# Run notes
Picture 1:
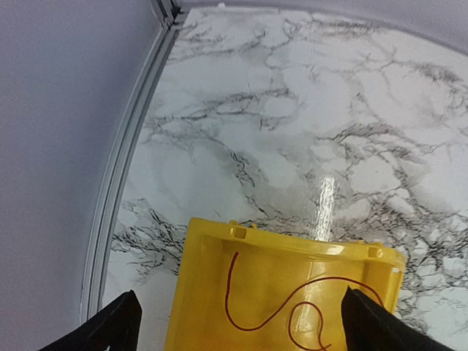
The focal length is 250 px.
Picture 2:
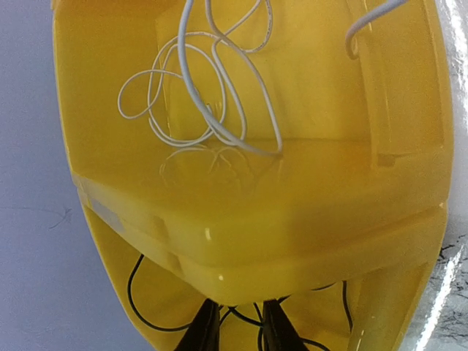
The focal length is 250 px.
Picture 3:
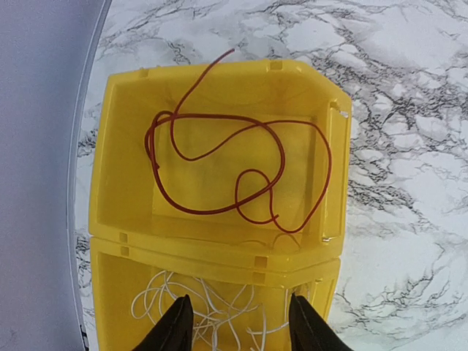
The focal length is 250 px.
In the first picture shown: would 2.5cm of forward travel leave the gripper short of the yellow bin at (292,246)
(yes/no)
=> yes
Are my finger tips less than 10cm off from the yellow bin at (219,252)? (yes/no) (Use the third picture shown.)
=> yes
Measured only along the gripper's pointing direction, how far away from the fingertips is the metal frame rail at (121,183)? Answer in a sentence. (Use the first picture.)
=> Depth-wise, along the approach, the metal frame rail at (121,183) lies in front of the fingers by 18.0cm.
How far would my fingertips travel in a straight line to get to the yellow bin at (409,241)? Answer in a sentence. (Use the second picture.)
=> Measured from the fingertips, the yellow bin at (409,241) is 7.2cm away.
